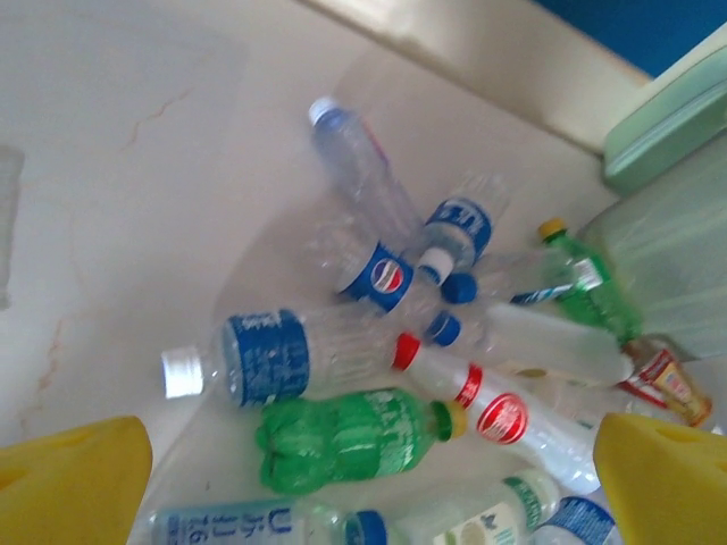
distance the green bottle at (352, 437) to pixel (582, 408): 0.243 metres.
estimated 3D distance, pixel (24, 115) to pixel (181, 317): 0.204 metres.
3D dist pixel (152, 483) to pixel (334, 153): 0.305 metres.
